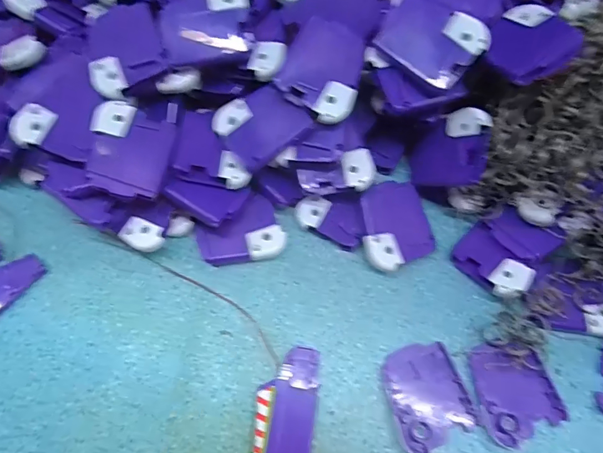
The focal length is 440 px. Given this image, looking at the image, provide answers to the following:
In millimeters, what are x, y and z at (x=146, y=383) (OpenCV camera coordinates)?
(-103, 104, 297)

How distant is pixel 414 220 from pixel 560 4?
0.566 feet

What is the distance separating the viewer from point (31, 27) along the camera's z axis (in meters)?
0.335

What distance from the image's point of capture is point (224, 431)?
28.8 cm

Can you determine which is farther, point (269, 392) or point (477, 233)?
point (477, 233)

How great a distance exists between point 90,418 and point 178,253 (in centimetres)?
11.9

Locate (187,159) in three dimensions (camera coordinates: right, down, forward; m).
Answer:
(-0.079, -0.047, 0.303)

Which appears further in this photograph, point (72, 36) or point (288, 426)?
point (72, 36)

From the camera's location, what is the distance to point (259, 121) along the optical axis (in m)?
0.304

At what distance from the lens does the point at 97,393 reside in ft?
0.957

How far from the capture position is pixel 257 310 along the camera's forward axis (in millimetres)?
315

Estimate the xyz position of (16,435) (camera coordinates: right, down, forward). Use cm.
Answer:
(-18.0, 13.1, 28.2)

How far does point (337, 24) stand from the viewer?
0.953 feet

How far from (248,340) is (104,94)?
0.637ft

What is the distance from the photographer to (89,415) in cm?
28.8

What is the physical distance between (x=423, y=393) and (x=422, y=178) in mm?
152

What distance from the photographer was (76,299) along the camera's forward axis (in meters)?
0.315

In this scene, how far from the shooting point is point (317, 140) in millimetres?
302

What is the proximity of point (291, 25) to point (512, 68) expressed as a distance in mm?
145

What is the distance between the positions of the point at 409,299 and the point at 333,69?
0.170 m

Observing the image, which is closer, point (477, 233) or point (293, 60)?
point (293, 60)
